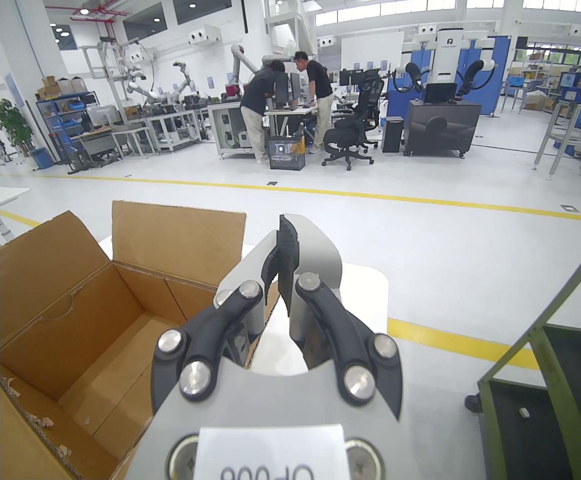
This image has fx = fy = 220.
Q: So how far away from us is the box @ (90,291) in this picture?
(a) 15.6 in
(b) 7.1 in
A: a
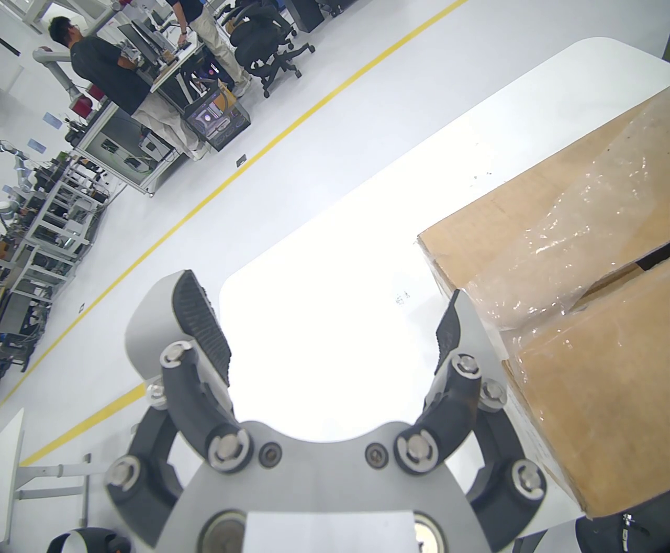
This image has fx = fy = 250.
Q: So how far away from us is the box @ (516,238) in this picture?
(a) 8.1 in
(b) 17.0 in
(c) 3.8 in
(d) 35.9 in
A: a
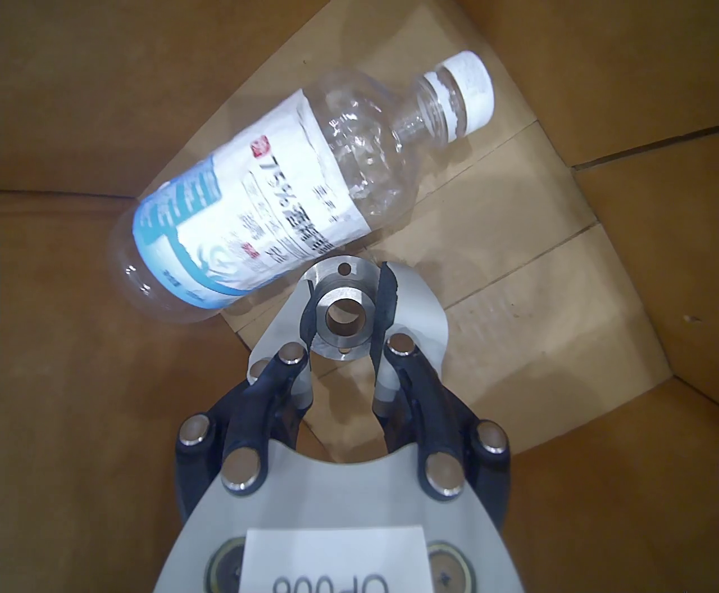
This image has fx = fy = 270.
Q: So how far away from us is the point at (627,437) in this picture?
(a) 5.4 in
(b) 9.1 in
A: a
